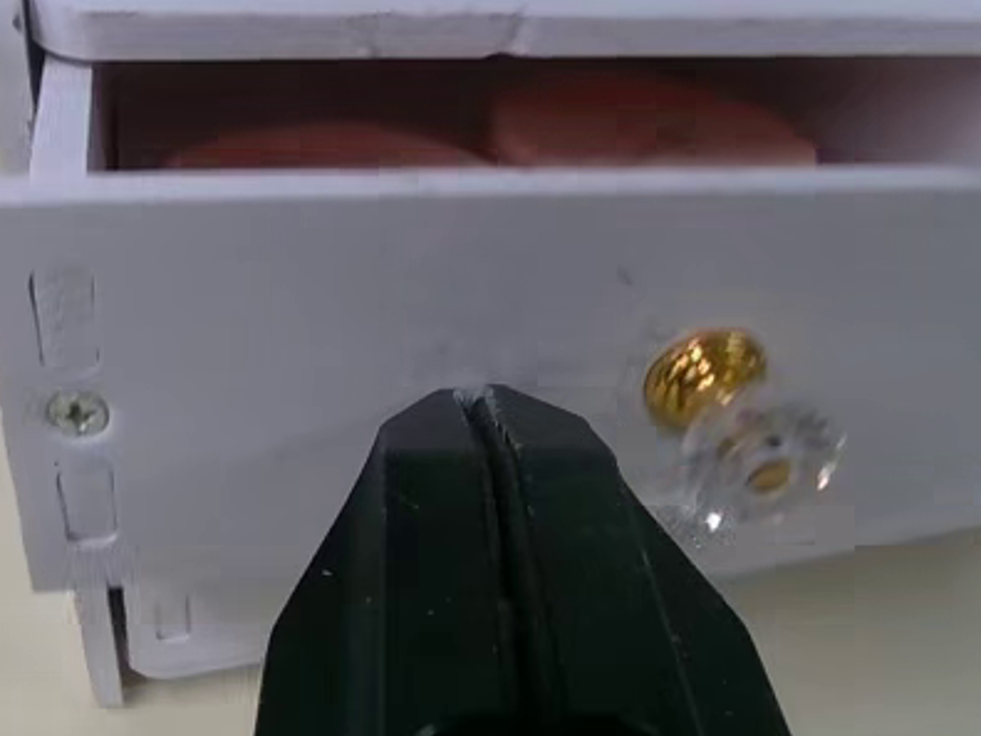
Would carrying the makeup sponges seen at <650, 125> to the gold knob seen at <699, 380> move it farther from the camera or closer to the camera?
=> Closer
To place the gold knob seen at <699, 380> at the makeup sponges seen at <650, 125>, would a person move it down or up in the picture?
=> Up
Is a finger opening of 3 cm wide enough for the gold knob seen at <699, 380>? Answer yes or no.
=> Yes
